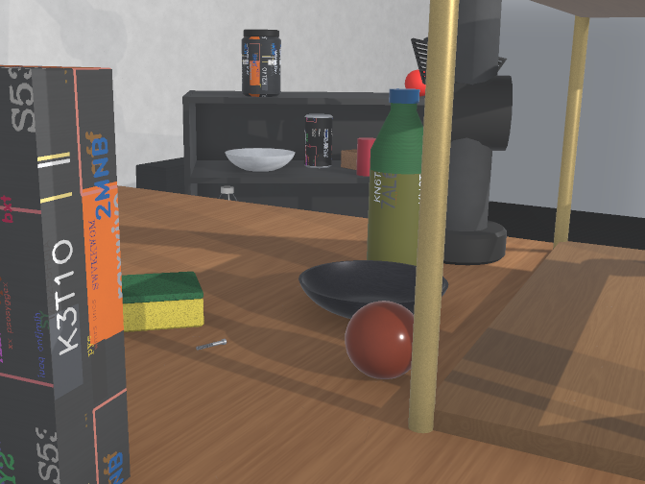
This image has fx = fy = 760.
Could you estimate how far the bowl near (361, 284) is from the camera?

29.7 inches

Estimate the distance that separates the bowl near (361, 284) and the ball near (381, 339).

8.9 inches

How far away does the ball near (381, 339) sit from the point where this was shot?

20.9 inches

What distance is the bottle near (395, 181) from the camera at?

29.5 inches

